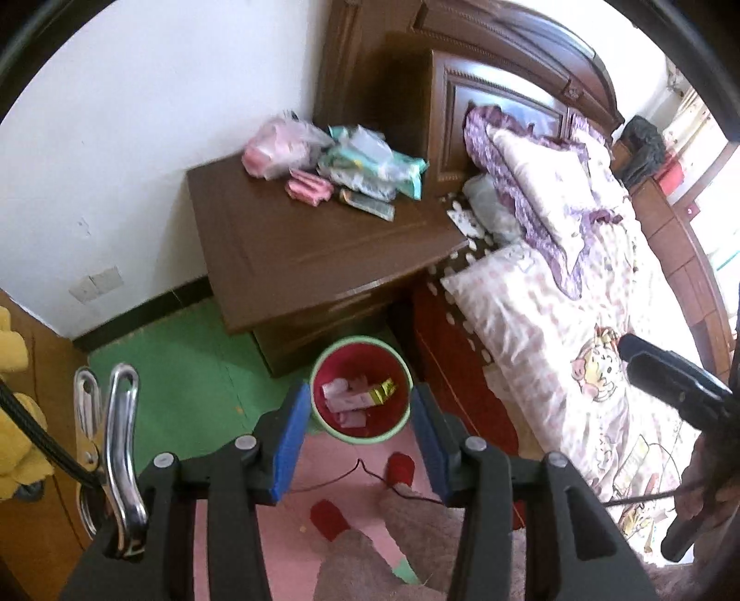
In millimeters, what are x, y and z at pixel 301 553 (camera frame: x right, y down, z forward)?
(-188, 720, 619)

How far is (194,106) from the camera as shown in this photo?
35.9 centimetres

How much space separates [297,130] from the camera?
43.9 centimetres

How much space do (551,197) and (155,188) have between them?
3.095ft

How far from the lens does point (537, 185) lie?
543 millimetres

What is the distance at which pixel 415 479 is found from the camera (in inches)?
30.01

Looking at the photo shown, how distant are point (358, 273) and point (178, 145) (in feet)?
1.545

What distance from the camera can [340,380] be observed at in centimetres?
82.3

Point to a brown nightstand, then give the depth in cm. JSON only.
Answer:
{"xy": [296, 249], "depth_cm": 43.7}

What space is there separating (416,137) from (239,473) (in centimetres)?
66.8

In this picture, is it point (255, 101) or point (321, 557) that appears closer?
point (255, 101)

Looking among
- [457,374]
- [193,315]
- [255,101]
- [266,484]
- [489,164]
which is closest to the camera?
[266,484]

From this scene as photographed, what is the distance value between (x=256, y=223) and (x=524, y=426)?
0.702 meters

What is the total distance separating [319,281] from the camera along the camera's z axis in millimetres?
422

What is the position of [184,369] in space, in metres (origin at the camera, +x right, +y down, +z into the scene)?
(-0.596, 0.180, 0.801)

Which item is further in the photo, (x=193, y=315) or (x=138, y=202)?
(x=193, y=315)

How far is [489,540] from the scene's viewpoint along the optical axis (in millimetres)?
43

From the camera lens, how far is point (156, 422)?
2.300ft

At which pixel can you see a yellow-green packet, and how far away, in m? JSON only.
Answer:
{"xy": [383, 391], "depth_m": 0.711}
